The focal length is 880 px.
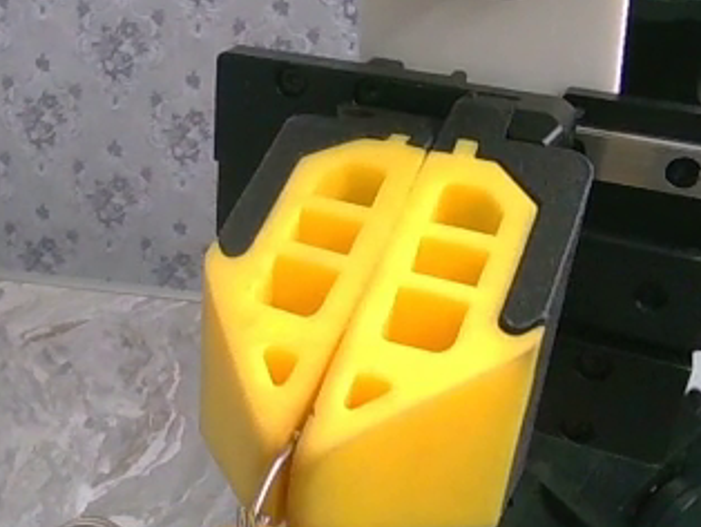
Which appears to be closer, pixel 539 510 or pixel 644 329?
pixel 644 329

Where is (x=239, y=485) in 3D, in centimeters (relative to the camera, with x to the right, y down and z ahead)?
(-1.6, 3.1, 12.2)

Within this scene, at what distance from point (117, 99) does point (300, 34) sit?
15.0 cm

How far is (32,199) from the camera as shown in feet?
2.298

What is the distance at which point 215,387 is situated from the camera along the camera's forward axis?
12.8cm

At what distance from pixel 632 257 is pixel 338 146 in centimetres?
6.2

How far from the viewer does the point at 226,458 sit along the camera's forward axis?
0.128 metres

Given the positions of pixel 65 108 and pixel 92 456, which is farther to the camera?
pixel 65 108

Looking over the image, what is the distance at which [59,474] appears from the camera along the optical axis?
495 mm

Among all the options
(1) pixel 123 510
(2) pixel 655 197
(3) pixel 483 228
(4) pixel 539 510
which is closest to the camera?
(3) pixel 483 228

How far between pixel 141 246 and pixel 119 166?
2.99 inches

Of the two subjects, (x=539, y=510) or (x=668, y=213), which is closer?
(x=668, y=213)

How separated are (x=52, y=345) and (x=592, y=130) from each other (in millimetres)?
495

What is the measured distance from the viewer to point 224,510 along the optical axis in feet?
1.639

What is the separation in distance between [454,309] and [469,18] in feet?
0.229

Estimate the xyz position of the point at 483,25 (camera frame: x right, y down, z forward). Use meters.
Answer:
(0.025, -0.045, 0.172)

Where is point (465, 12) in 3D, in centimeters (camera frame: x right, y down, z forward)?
(2.1, -4.8, 17.0)

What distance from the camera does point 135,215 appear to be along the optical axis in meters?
0.716

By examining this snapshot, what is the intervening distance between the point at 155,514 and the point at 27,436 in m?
0.097

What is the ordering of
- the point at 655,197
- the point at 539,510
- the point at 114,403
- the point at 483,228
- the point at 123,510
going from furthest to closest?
the point at 114,403, the point at 123,510, the point at 539,510, the point at 655,197, the point at 483,228

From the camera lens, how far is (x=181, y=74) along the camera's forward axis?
2.160ft

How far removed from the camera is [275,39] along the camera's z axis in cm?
65.0

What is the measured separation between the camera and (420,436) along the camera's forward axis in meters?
0.117
